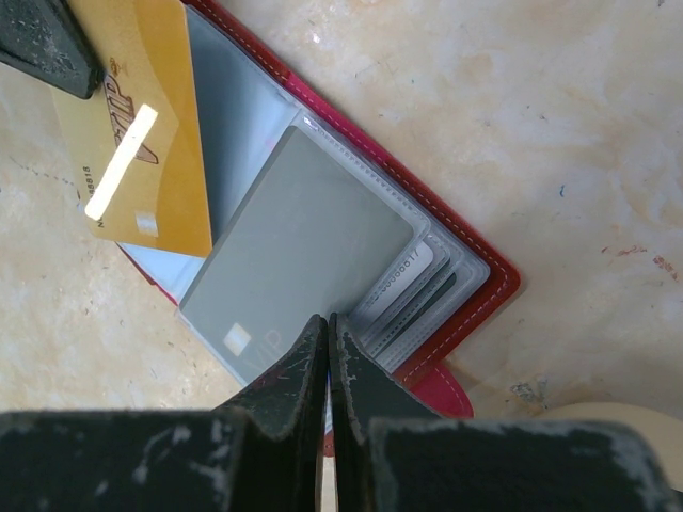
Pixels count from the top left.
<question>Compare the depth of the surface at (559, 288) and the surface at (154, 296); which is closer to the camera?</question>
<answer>Should be the surface at (559, 288).</answer>
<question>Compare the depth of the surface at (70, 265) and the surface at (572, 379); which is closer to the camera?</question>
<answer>Should be the surface at (572, 379).</answer>
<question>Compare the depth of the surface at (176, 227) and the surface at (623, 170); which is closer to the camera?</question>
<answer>Should be the surface at (623, 170).</answer>
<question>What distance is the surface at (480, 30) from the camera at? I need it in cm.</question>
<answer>13 cm, roughly.</answer>
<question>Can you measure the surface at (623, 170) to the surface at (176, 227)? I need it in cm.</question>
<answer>Roughly 14 cm in a straight line.</answer>
